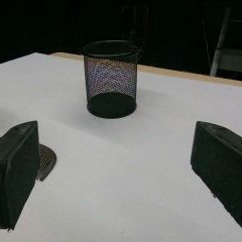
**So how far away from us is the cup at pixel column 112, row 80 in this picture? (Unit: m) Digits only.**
0.305

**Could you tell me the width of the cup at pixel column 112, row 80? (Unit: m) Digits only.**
0.076

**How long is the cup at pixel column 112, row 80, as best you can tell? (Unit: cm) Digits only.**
12.3

